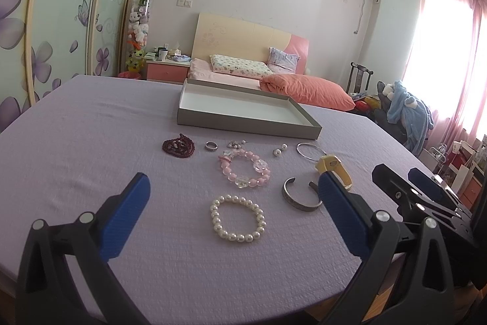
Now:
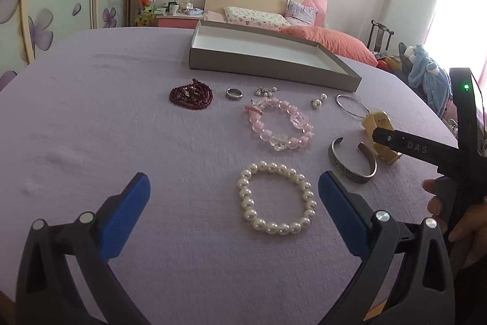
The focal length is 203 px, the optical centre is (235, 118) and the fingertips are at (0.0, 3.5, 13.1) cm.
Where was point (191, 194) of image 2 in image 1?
[178, 213]
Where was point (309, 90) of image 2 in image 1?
[274, 140]
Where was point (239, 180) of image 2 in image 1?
[211, 206]
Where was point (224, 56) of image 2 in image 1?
[205, 116]
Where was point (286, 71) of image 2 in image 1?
[255, 127]
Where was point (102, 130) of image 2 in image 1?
[112, 167]
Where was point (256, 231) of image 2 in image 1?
[222, 239]
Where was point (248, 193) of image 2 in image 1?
[217, 214]
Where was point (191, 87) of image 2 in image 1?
[178, 141]
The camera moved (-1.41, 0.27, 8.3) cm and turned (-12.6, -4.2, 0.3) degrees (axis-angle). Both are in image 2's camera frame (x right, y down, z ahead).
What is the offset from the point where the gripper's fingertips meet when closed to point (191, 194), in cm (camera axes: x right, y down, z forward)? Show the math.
Match in image 1: (178, 213)
Lens distortion: too large to triangulate
Depth ≈ 14.6 cm
Right of the camera ≈ -3.4 cm
Down from the camera ≈ 5.8 cm
From the fingertips = (right, down, depth) - fingertips = (-3.4, 5.8, 14.6) - (0.0, 3.5, 13.1) = (-3.4, 2.3, 1.5) cm
Would the fingertips close on that exact spot? no
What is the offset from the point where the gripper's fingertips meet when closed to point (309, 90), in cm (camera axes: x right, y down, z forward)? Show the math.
Match in image 1: (274, 140)
Lens distortion: too large to triangulate
Depth ≈ 32.2 cm
Right of the camera ≈ 12.4 cm
Down from the camera ≈ -4.8 cm
From the fingertips = (right, down, depth) - fingertips = (12.4, -4.8, 32.2) - (0.0, 3.5, 13.1) = (12.4, -8.3, 19.1) cm
Would the fingertips close on that exact spot? no
